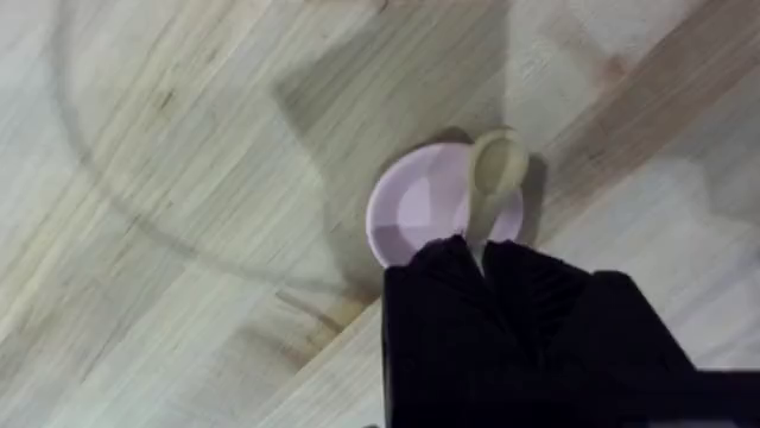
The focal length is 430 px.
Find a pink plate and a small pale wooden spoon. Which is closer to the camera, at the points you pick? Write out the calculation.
Pink plate: pixel (418, 213), depth ≈ 22.1 cm
Small pale wooden spoon: pixel (500, 158), depth ≈ 18.5 cm
Depths: 18.5 < 22.1
Closer to the camera: small pale wooden spoon
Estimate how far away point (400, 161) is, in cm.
20.2
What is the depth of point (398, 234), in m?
0.222
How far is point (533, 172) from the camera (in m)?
0.221
